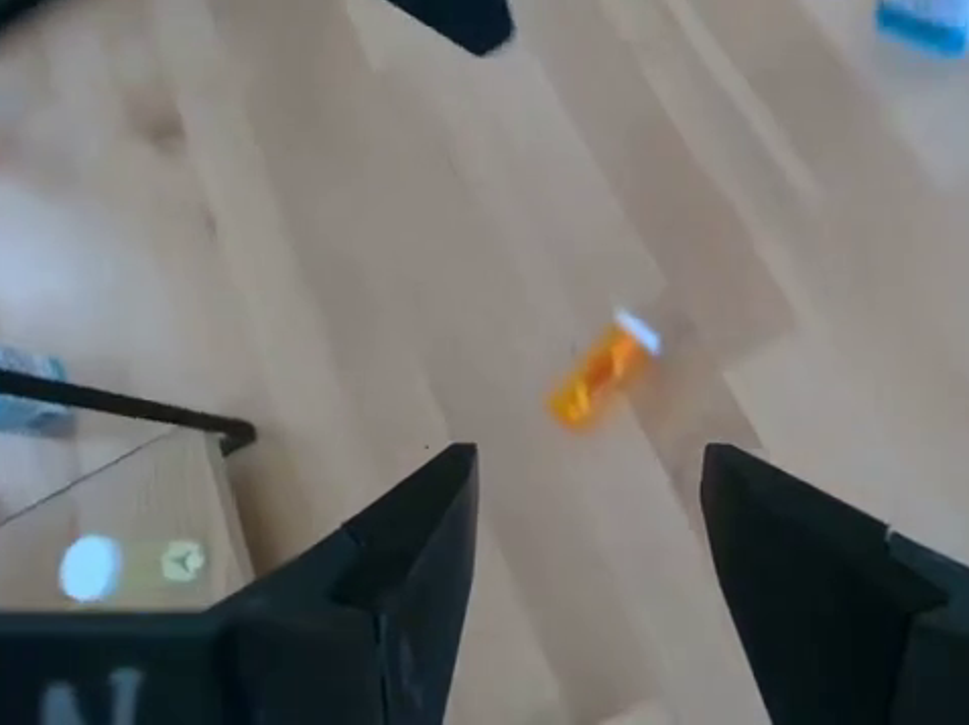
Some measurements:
Prompt: Would sliding the white cap at x=94, y=555 a little leftward in the image bring it nearer to the small translucent orange-pink bottle at x=628, y=348?
Response: no

Prompt: Viewing this photo on a small screen that starts at the top and scrolls down, which of the white cap at x=94, y=555 or the small translucent orange-pink bottle at x=628, y=348 comes into view first?
Response: the small translucent orange-pink bottle

Prompt: In a mirrored copy of the camera image, which side of the small translucent orange-pink bottle at x=628, y=348 would the white cap at x=94, y=555 appear on: left or right?
Response: right

Prompt: Sweeping your gaze up the frame from its lower edge, which would you notice first, the white cap at x=94, y=555 or the small translucent orange-pink bottle at x=628, y=348?
Response: the white cap

